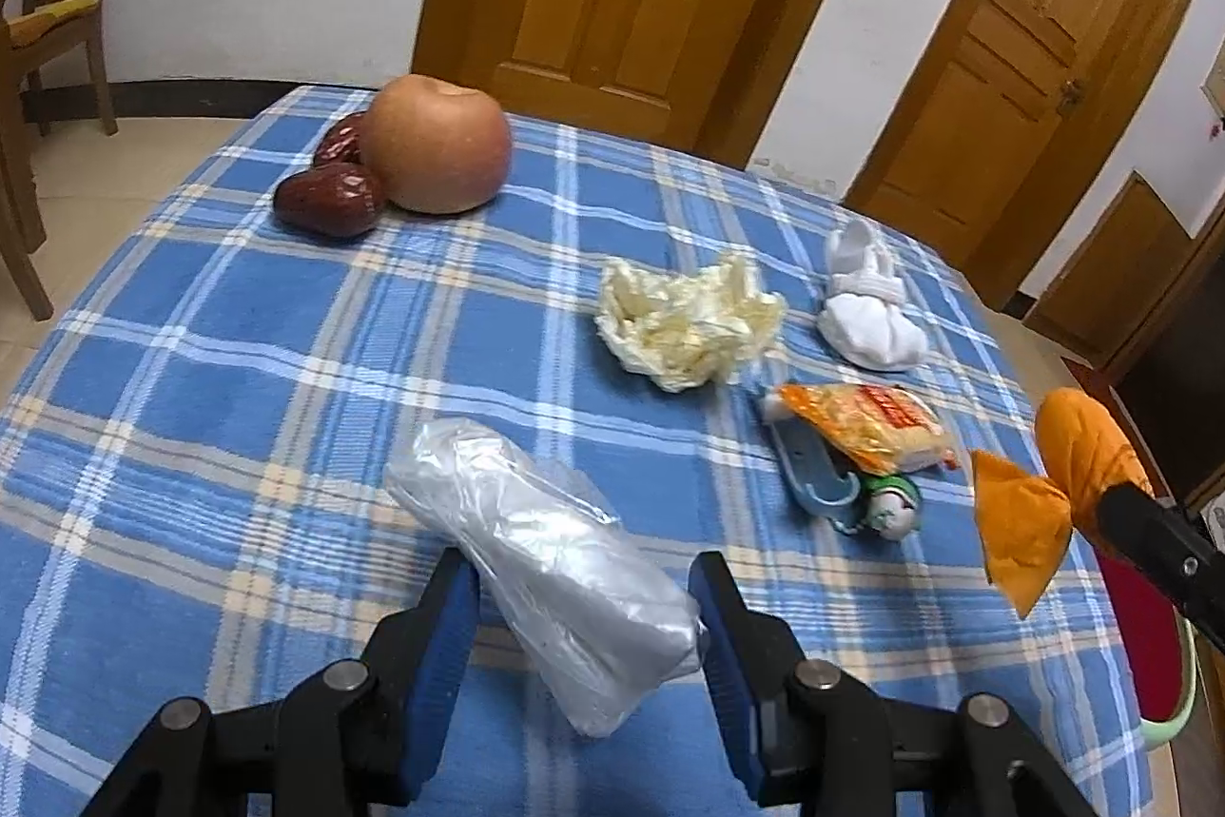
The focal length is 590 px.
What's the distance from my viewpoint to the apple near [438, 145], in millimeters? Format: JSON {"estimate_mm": 229}
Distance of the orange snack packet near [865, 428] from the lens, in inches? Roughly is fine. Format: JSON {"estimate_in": 8}
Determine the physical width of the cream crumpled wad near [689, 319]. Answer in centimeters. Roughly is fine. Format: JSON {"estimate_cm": 4}
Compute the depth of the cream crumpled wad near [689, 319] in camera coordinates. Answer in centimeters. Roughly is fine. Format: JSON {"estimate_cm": 20}
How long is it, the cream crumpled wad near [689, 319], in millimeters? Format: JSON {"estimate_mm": 70}
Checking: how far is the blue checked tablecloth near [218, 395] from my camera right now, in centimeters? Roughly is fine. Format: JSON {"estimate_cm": 17}
